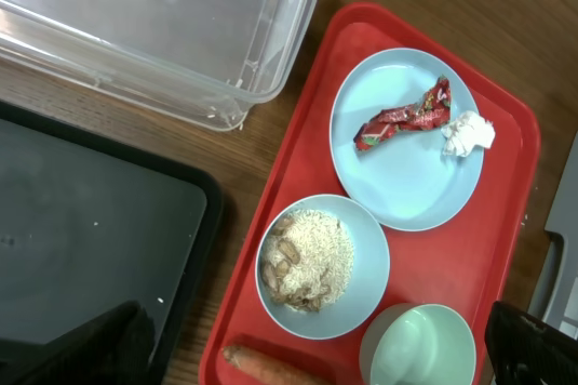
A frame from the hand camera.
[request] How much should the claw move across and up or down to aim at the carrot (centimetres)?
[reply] Left: 3.8 cm; down: 19.4 cm
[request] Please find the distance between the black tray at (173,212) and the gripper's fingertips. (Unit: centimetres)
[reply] ~22.8 cm
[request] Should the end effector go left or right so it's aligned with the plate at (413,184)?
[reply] Right
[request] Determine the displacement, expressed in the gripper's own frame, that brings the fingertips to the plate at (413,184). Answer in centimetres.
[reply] Right: 10.0 cm; down: 8.1 cm; forward: 26.9 cm
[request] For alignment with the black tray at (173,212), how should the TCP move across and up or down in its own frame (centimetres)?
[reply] Left: 12.0 cm; down: 6.7 cm
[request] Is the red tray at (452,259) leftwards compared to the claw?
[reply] No
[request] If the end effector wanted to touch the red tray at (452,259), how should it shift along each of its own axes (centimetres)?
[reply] Right: 15.0 cm; down: 16.5 cm; forward: 25.2 cm
